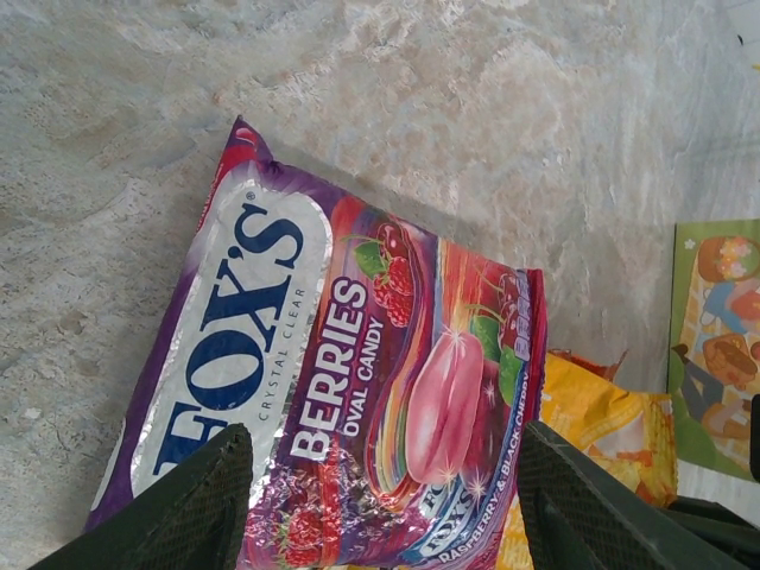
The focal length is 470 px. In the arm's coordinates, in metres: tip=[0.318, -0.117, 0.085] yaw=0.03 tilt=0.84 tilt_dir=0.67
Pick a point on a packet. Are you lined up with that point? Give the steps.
Packet: pixel (373, 350)
Going straight down, the gripper lands at: (284, 406)
Gap right in the picture ≈ 0.029 m
Gap up in the picture ≈ 0.013 m
Picture right, in the arm's axes = (cos(yaw), sin(yaw)) = (cos(0.03), sin(0.03)) = (1.000, 0.030)
Picture up, in the arm's axes = (-sin(yaw), cos(yaw)) = (-0.030, 1.000)
Move = gap right × picture right + gap up × picture up = 0.029 × (1.000, 0.030) + 0.013 × (-0.030, 1.000) = (0.029, 0.014) m
New position = tip + move = (0.318, -0.117) + (0.029, 0.014) = (0.347, -0.103) m
Length of the move = √(0.029² + 0.014²) = 0.032 m
Lined up (within 0.02 m)? 0.032 ≥ 0.02, so no
